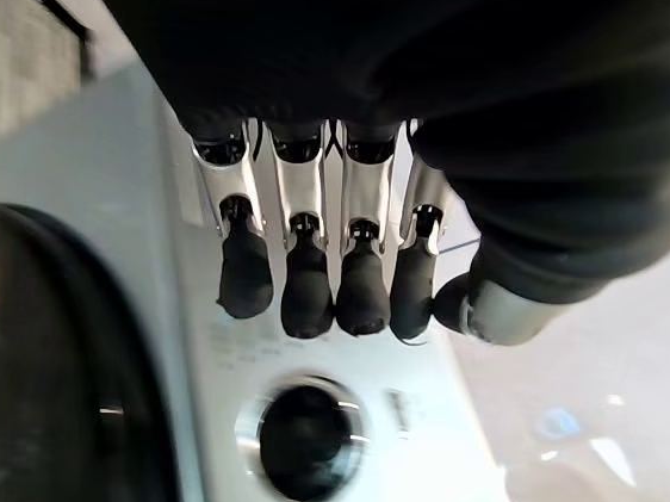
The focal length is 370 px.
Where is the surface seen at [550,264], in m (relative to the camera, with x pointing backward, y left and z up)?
(-0.068, -0.039, -0.002)

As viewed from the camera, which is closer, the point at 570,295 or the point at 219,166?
the point at 570,295

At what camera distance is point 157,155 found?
0.725 feet

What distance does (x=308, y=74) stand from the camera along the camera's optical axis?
0.209ft

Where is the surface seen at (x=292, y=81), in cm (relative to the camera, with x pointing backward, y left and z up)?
(-6.6, 0.7, 2.8)

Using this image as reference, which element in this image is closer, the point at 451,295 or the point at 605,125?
the point at 605,125

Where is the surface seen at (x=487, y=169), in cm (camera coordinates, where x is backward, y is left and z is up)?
(-6.1, -2.5, 1.3)

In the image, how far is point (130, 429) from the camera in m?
0.160

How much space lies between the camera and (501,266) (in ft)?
0.247

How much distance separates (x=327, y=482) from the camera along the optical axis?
14.4 centimetres

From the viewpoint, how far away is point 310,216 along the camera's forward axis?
14.4cm

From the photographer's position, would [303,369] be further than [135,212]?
No

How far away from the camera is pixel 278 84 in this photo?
0.067 meters

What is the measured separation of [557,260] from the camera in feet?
0.217

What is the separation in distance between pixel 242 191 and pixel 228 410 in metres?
0.100

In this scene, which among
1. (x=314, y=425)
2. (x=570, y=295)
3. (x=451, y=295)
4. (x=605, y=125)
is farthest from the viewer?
(x=314, y=425)

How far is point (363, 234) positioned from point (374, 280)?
22 mm

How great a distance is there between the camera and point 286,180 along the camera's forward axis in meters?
0.136

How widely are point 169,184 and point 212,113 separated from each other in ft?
0.496

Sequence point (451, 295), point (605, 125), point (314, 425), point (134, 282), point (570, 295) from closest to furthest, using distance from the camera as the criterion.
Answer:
1. point (605, 125)
2. point (570, 295)
3. point (451, 295)
4. point (314, 425)
5. point (134, 282)

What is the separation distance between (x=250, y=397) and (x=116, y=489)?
0.064m

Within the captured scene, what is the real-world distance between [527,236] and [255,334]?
136mm

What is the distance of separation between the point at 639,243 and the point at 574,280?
1.2 centimetres
